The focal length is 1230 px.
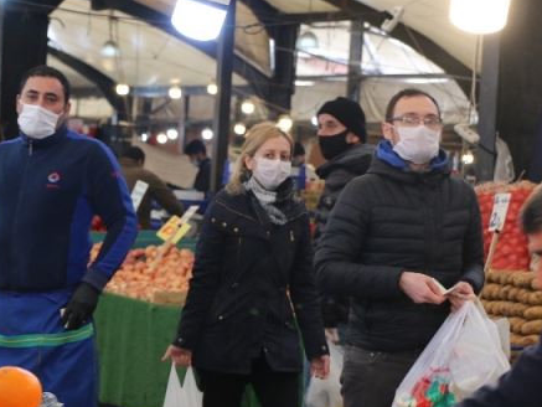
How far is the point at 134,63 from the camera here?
1142 inches

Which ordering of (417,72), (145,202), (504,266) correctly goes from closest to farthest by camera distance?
(504,266) → (145,202) → (417,72)

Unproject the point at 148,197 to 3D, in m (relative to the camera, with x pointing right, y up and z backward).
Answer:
(-1.13, 0.05, -11.31)

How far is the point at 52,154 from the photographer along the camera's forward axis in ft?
16.6

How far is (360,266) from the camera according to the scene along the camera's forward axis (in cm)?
471

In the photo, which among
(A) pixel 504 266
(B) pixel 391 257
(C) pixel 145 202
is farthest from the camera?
(C) pixel 145 202

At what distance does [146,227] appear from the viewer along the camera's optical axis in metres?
11.7

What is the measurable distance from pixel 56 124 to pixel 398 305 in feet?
5.22

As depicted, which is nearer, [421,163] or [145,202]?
[421,163]

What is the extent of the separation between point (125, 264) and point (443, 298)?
17.1ft

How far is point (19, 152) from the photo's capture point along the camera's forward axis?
5092 millimetres

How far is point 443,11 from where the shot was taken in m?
19.5

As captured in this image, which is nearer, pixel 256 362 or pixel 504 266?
pixel 256 362

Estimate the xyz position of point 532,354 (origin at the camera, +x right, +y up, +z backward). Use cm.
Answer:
(60, -35, -283)

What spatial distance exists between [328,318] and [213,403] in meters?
0.77

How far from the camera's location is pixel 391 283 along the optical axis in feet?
15.2

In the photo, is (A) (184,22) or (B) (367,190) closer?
(B) (367,190)

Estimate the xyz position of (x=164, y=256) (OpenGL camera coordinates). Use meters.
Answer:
(-0.82, -0.41, -9.45)

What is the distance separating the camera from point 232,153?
806 inches

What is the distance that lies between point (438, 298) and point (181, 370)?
1605 mm

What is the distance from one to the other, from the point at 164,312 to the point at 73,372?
9.26ft

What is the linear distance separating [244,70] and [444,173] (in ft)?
65.4

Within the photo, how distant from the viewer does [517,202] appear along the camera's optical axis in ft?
22.6
